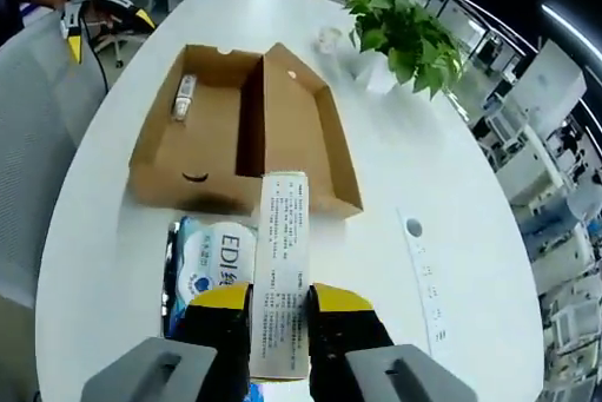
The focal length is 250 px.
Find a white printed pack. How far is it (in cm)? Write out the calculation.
Location: (282, 267)
Edges: (253, 276), (308, 276)
Apparent span = 308 - 253 = 55 px
Actual span ~ 2.6 cm
Depth = focal length * actual span / apparent span = 250 * 2.6 / 55 = 11.8 cm
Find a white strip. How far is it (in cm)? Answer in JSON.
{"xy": [417, 267], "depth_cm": 36.0}
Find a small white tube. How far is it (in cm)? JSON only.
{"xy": [182, 98], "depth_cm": 39.0}
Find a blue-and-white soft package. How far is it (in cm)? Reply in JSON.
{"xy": [205, 267], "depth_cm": 21.3}
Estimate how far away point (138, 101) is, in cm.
39.8
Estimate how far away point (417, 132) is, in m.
0.625
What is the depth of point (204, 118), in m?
0.415
